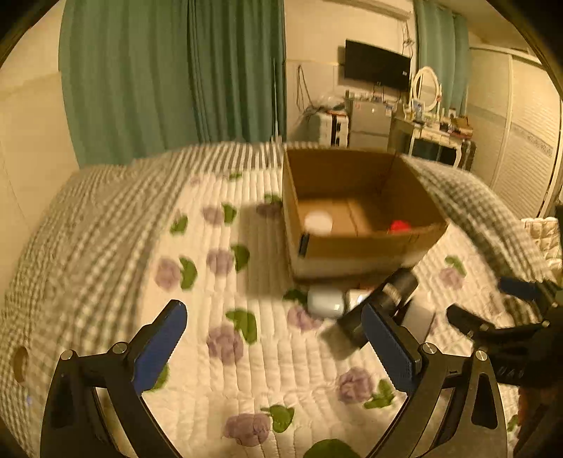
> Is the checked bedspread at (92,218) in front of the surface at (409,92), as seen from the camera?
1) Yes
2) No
1)
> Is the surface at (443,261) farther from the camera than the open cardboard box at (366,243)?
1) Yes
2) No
1)
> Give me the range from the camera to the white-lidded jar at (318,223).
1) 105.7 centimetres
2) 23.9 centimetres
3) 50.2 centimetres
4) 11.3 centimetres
2)
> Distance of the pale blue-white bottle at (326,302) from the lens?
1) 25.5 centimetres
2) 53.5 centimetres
1)
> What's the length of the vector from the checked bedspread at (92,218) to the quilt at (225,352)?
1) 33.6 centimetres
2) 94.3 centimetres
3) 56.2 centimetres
1)
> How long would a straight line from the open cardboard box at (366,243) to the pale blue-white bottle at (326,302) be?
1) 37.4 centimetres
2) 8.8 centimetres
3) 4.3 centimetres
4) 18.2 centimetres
2)
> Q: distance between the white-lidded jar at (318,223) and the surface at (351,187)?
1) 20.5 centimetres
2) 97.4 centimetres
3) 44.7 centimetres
1)
